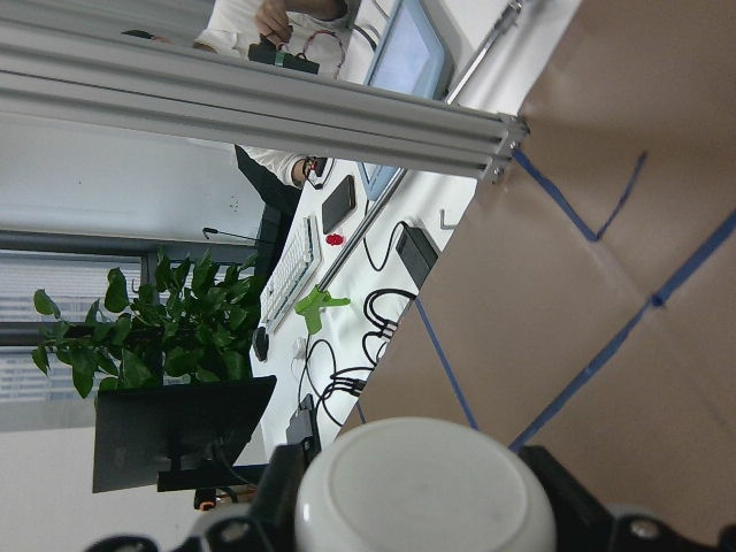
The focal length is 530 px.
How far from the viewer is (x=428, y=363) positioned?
64.1cm

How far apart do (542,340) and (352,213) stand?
656mm

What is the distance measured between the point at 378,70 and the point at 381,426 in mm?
1020

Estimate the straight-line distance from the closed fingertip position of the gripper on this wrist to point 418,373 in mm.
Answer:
501

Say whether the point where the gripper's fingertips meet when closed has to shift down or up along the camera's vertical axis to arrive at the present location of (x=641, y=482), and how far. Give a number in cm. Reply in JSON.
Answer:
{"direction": "down", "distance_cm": 9.3}

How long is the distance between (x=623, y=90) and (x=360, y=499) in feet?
1.503

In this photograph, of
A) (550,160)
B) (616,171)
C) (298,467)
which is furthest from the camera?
(550,160)

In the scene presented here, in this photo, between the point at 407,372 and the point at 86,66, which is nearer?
the point at 86,66

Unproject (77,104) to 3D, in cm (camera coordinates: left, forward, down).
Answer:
(21.4, 38.9, -12.6)

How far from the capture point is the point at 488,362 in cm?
55.4

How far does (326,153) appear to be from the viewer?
0.460 metres

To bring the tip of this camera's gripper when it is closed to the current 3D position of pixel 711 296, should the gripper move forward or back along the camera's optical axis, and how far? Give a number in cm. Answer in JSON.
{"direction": "forward", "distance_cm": 21.6}

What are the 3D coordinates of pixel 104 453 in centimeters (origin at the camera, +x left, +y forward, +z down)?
(53.6, 107.4, 35.8)

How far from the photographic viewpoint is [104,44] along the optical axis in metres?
0.367

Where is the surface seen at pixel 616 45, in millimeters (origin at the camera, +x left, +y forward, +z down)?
(-219, 474, -205)

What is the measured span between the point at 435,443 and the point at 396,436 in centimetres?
1.0

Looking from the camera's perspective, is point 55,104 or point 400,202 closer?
point 55,104

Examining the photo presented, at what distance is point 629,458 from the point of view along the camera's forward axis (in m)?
0.401

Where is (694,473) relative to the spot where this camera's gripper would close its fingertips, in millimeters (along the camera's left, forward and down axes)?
(-207, 199, 76)

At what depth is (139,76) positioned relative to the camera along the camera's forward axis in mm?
383

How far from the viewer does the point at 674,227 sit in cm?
40.8

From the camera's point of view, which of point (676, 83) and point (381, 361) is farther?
point (381, 361)

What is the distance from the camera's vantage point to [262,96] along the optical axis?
1.373ft

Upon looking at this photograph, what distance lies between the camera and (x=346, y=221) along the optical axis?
1106 mm

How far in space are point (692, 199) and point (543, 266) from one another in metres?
0.148

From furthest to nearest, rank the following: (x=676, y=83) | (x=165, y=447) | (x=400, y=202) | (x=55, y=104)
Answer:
(x=165, y=447) → (x=400, y=202) → (x=676, y=83) → (x=55, y=104)

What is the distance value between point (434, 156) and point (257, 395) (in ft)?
2.347
